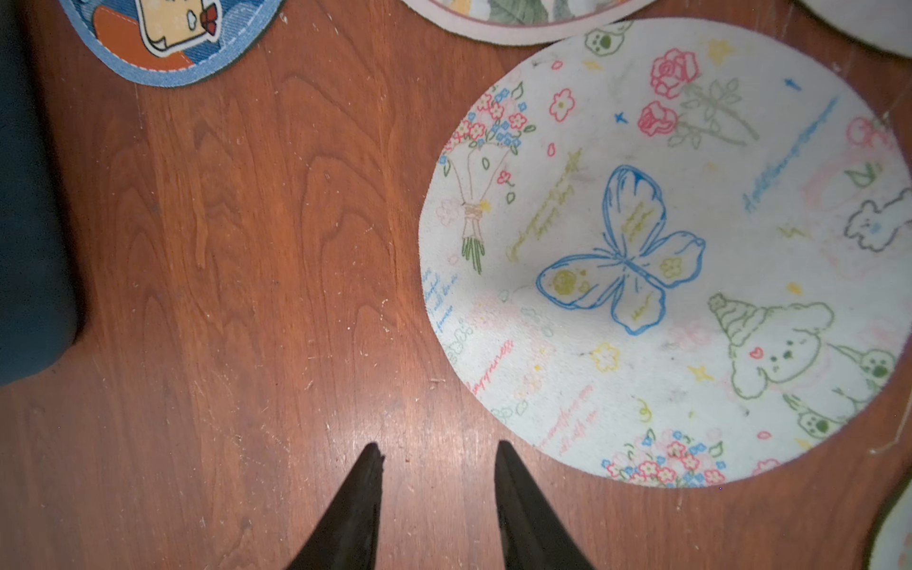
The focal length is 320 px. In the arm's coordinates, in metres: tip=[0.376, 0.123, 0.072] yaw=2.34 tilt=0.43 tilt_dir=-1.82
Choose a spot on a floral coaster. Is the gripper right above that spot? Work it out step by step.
Floral coaster: pixel (666, 230)
Spot straight below the gripper: (472, 382)
Offset right in the image ≈ 0.077 m
Offset up in the image ≈ 0.066 m
Image right, in the arm's axes = (cos(yaw), sin(yaw)) = (cos(2.34), sin(2.34)) = (-0.696, 0.718)
Image up, in the arm's axes = (-sin(yaw), cos(yaw)) = (-0.718, -0.696)
Move = offset right * image right + offset up * image up = 0.077 * (-0.696, 0.718) + 0.066 * (-0.718, -0.696) = (-0.101, 0.009) m
New position = tip + move = (0.376, 0.123) + (-0.101, 0.009) = (0.275, 0.132) m
Length of the move = sqrt((-0.101)^2 + 0.009^2) = 0.101 m
Lined up (within 0.02 m)? 0.101 >= 0.02, so no
